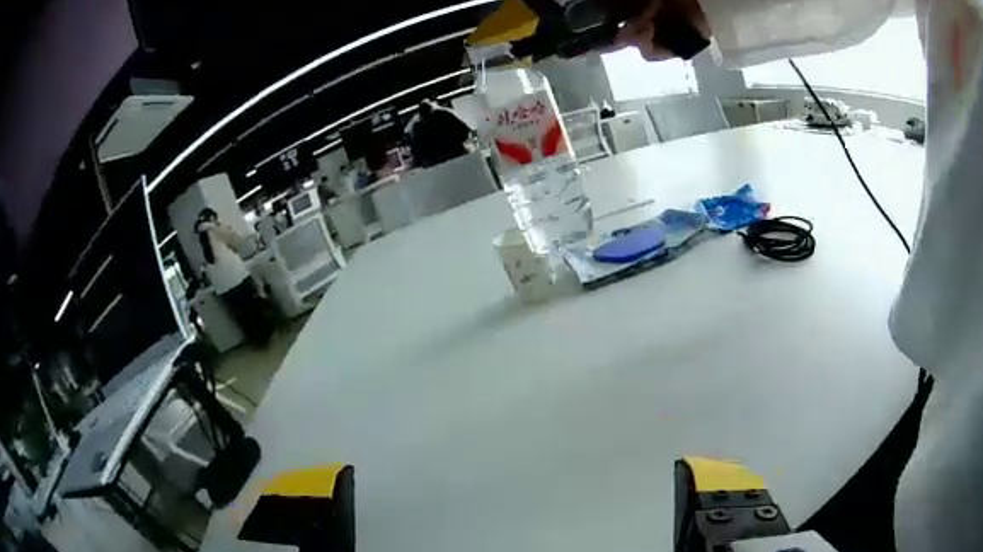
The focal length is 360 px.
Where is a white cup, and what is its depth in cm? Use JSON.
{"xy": [528, 270], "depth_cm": 41.0}
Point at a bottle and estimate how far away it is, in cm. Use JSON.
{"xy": [525, 137], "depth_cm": 21.6}
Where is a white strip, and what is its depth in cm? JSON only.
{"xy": [244, 106], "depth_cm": 286.5}
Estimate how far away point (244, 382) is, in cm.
244.7
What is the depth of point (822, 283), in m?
0.279
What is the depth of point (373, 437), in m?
0.311
